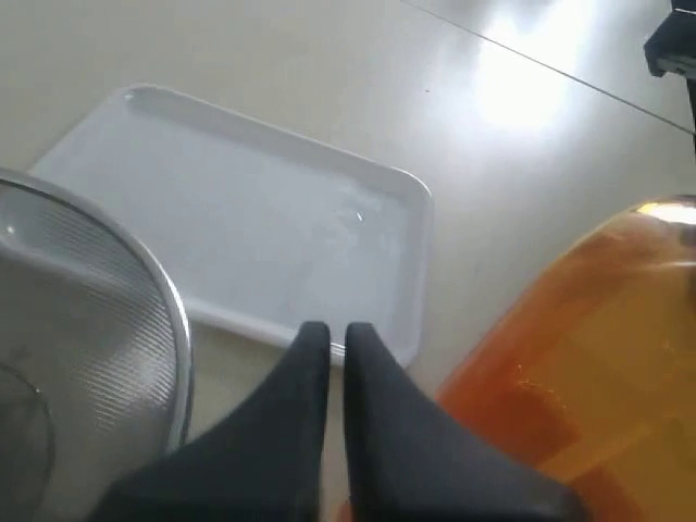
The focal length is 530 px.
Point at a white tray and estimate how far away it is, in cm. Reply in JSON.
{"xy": [219, 218], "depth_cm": 35.6}
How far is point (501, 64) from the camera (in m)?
0.648
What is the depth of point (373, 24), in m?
0.632
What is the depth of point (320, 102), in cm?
48.8
